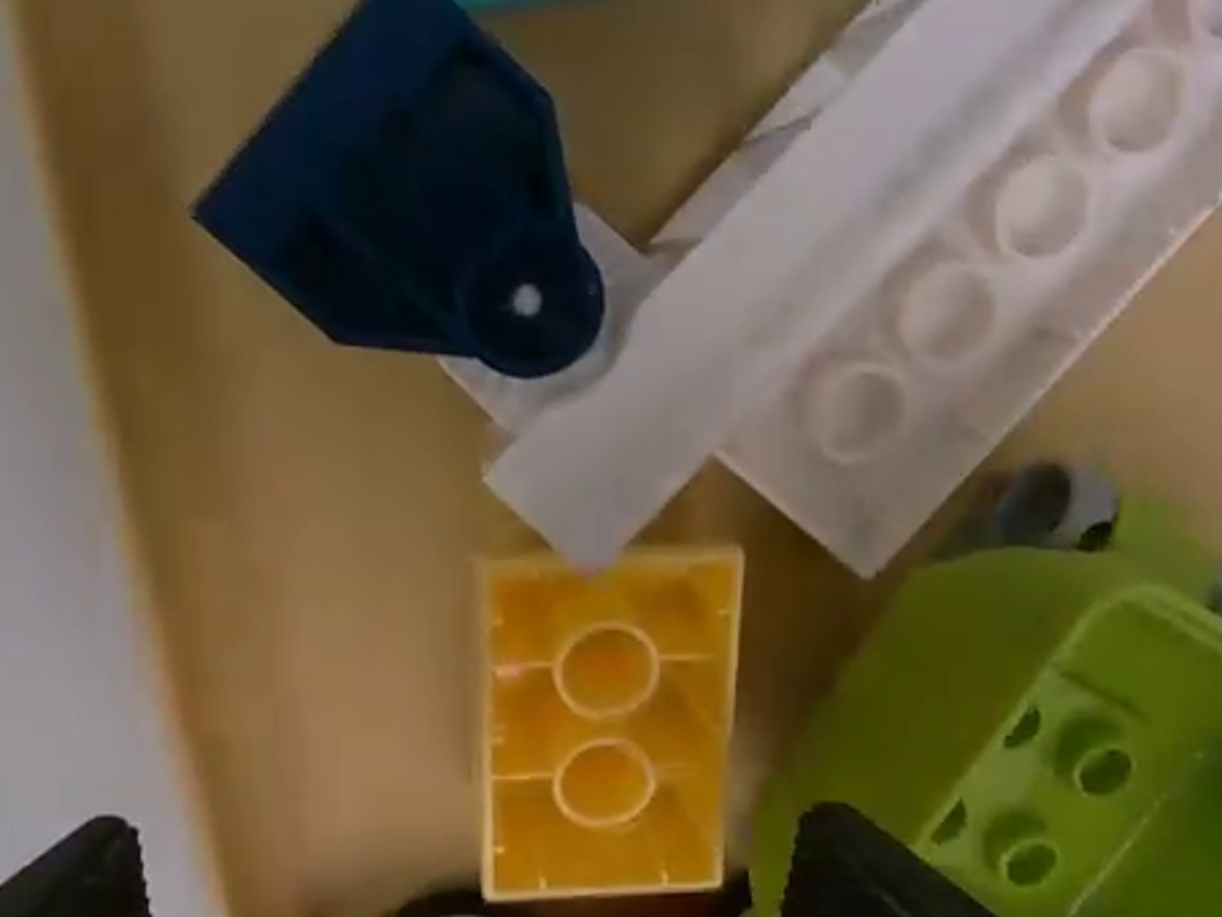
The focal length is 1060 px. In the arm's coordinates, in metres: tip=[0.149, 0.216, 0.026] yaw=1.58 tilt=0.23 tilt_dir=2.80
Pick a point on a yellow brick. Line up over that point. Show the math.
Yellow brick: pixel (606, 723)
Spot straight below the gripper: (436, 621)
Gap right in the image ≈ 0.022 m
Gap up in the image ≈ -0.007 m
Image right, in the arm's axes = (cos(yaw), sin(yaw)) = (cos(1.58), sin(1.58)) = (-0.009, 1.000)
Image up, in the arm's axes = (-sin(yaw), cos(yaw)) = (-1.000, -0.009)
Move = gap right × image right + gap up × image up = 0.022 × (-0.009, 1.000) + (-0.007) × (-1.000, -0.009) = (0.007, 0.022) m
Target = tip + move = (0.149, 0.216) + (0.007, 0.022) = (0.156, 0.238) m
Distance to move = √(0.007² + 0.022²) = 0.023 m
Already lined up (within 0.02 m)? 0.023 ≥ 0.02, so no
